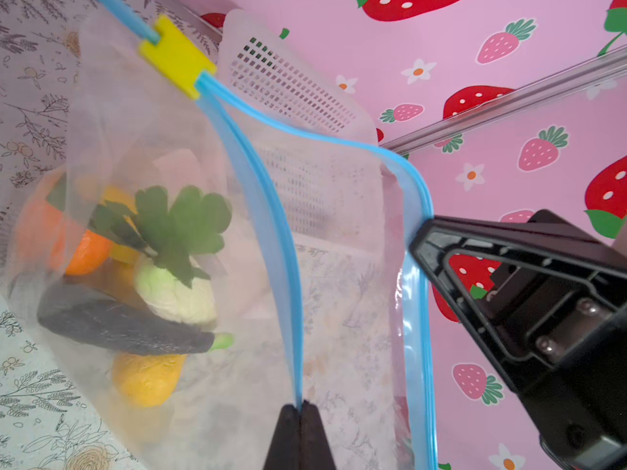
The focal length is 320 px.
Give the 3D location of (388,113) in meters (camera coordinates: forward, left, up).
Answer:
(0.773, -0.175, 0.266)

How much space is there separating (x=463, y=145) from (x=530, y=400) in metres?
0.749

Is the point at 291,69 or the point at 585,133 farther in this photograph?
the point at 585,133

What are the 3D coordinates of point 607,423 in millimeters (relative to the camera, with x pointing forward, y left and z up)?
(127, -111, -67)

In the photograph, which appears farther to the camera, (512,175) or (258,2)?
(512,175)

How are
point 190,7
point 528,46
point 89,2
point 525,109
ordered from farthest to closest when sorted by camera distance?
point 525,109 > point 528,46 > point 190,7 > point 89,2

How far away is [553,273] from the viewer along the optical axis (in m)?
0.131

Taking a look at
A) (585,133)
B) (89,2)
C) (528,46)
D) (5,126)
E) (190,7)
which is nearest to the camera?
(5,126)

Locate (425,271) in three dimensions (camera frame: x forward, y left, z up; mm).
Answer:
(140, -47, -15)

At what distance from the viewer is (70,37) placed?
1.134ft

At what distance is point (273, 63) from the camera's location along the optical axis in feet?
1.569

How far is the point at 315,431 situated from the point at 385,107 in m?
0.757

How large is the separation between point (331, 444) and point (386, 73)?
0.653m

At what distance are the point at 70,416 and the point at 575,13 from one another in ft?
2.814

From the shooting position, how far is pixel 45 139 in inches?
12.36

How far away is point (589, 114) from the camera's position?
0.647 m

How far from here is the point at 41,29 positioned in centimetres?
32.6

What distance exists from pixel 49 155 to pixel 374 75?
55.9cm

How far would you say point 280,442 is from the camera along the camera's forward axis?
0.075m

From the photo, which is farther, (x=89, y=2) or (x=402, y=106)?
(x=402, y=106)

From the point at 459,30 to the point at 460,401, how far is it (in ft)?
2.228

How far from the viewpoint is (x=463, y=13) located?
1.752ft

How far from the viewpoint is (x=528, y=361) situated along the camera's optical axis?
145 mm
